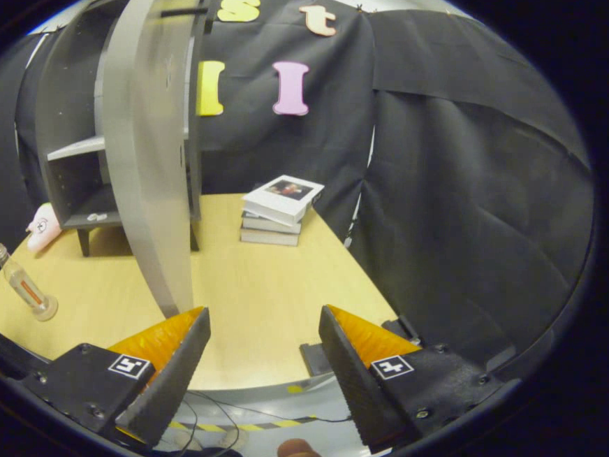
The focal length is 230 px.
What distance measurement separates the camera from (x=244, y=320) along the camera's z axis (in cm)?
36.7

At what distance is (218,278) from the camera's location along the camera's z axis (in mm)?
441

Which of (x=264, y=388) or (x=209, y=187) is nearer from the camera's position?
(x=264, y=388)

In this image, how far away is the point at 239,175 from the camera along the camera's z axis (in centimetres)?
77.1

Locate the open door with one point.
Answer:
[149,157]

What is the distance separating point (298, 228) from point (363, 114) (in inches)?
27.68

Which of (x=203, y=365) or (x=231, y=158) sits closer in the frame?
(x=203, y=365)

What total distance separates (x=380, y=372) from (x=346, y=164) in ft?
3.17

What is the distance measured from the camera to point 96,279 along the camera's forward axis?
1.085ft

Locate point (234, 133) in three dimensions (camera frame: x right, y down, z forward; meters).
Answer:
(-0.230, -0.375, 0.682)

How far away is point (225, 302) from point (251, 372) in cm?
16.5

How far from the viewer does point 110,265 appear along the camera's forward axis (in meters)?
0.38

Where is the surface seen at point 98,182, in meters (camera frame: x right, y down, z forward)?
(-0.599, -0.158, 0.437)

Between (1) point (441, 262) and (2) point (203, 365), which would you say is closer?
(2) point (203, 365)

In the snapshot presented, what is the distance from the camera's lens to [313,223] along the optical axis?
0.67 m

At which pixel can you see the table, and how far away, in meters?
(260,297), 0.422 meters

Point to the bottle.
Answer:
(21, 290)

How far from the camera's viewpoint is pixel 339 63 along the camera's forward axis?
0.70m

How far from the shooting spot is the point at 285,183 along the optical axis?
65.1 cm

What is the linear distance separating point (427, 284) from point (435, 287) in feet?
0.15
